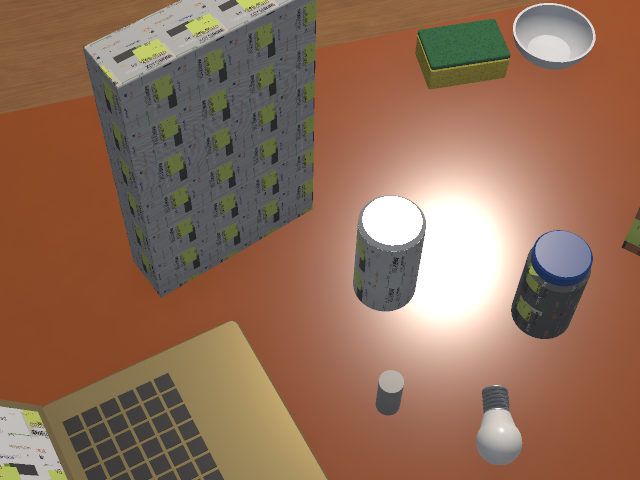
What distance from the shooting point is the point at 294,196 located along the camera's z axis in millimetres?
1137

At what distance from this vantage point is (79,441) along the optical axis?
101.0cm

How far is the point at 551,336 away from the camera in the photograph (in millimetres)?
1085

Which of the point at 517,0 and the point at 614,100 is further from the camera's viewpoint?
the point at 517,0

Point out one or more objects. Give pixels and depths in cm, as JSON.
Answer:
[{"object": "can", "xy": [388, 252], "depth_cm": 101.4}, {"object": "box", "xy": [207, 128], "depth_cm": 95.7}]

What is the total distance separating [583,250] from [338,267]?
10.38 inches

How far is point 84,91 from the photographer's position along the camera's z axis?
2.22 metres

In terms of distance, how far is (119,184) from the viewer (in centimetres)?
101.0

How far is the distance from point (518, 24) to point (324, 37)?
105.3cm

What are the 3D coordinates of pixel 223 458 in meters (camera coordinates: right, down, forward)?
(-0.091, 0.206, 1.004)

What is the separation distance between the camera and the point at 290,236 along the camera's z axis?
3.810 ft

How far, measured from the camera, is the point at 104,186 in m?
1.20

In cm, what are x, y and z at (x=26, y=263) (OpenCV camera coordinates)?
(-31.3, 2.5, 113.6)

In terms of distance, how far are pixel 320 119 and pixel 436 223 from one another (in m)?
0.20

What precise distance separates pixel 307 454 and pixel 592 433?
0.28 m

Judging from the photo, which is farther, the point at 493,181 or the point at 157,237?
the point at 493,181

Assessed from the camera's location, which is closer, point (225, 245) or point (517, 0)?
point (225, 245)

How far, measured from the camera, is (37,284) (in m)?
1.12
